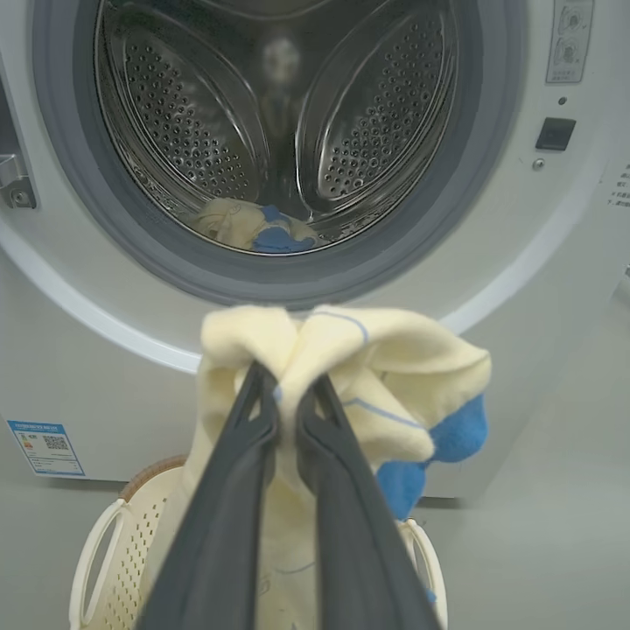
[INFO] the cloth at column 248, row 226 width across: 0.04 metres.
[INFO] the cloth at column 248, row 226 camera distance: 0.40 metres.
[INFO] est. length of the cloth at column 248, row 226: 0.11 metres.
